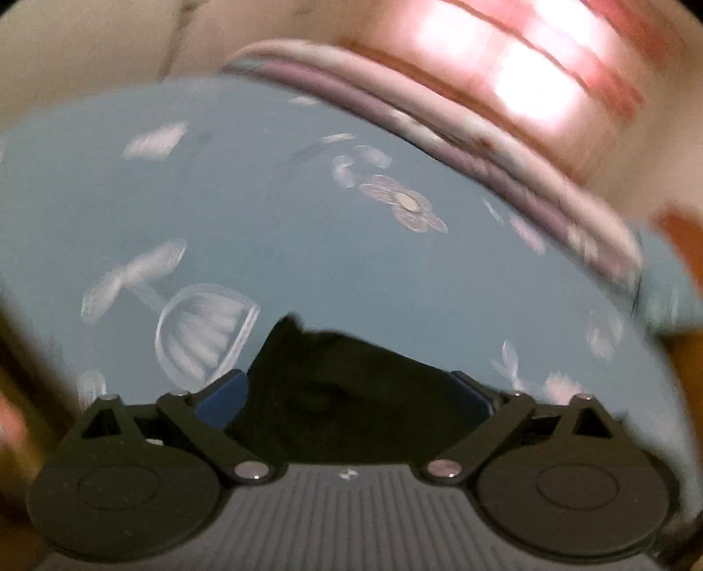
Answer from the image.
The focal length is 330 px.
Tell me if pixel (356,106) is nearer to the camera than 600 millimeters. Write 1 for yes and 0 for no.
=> 0
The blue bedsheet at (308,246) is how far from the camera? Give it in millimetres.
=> 404 millimeters.
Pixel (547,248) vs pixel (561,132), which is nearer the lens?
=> Pixel (547,248).
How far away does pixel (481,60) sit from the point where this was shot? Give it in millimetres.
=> 1754 millimeters.
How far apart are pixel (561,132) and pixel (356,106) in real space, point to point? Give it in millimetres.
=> 1921 millimeters.
